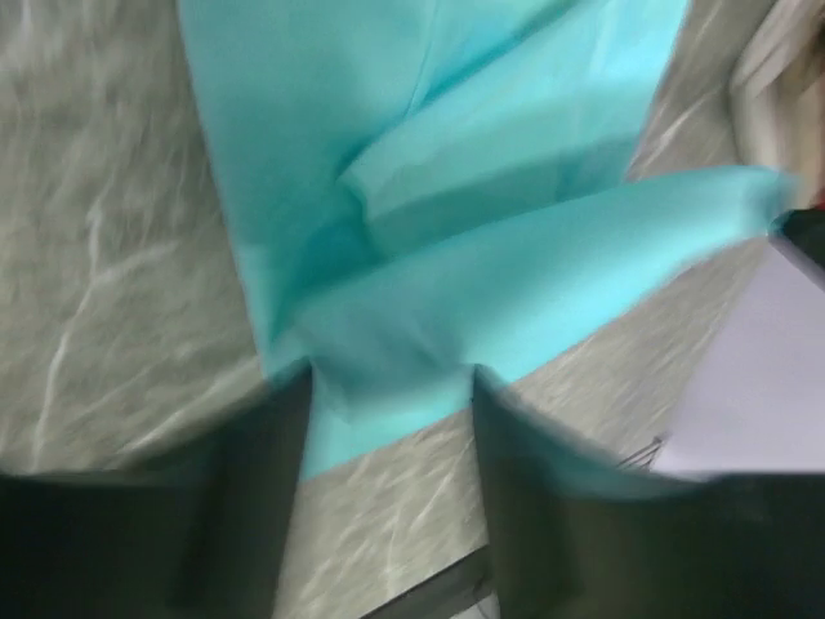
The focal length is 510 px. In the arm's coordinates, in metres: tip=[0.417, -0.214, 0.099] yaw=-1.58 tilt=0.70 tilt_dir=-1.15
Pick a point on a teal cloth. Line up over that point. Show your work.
Teal cloth: at (422, 155)
Going straight down, the gripper lands at: (275, 264)
Offset right in the image ≈ 0.057 m
Offset up in the image ≈ 0.040 m
Image right, in the arm's axes = (cos(yaw), sin(yaw)) = (cos(-1.58), sin(-1.58)) = (-0.009, -1.000)
Image up, in the arm's axes = (-sin(yaw), cos(yaw)) = (1.000, -0.009)
Move = offset right · image right + offset up · image up = 0.057 · (-0.009, -1.000) + 0.040 · (1.000, -0.009) = (0.039, -0.057) m
Goal = tip + move = (0.417, -0.214) + (0.039, -0.057) = (0.456, -0.271) m
Distance to move = √(0.039² + (-0.057)²) = 0.069 m
Lined up before moving (within 0.02 m)? 0.069 ≥ 0.02, so no
